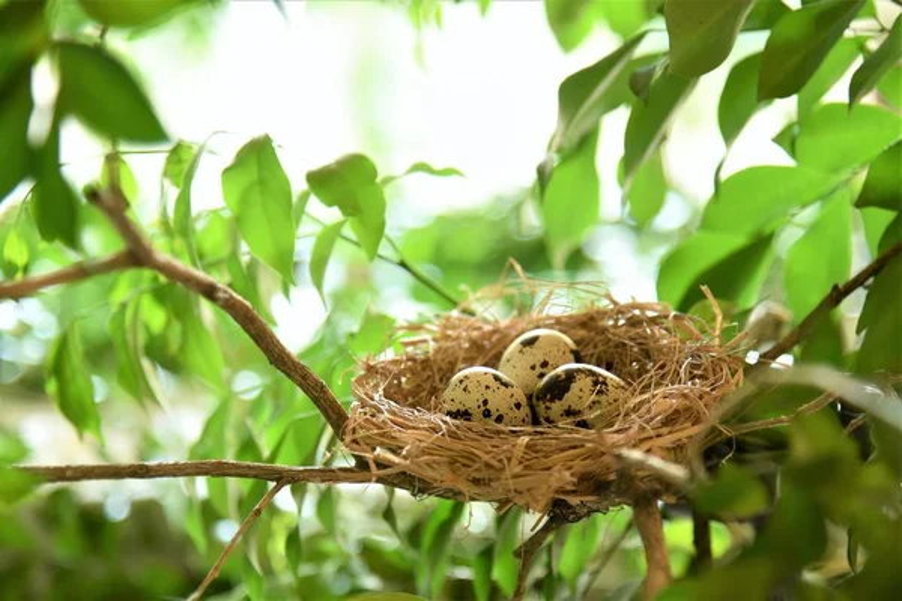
- required jaw opening for the white speckled egg located at (486, 398): 2 centimetres
- the green leaf located at (262, 205) span: 5 centimetres
- the white speckled egg located at (486, 398) len: 4 centimetres
- the thin branch located at (196, 472) z-depth: 49 centimetres
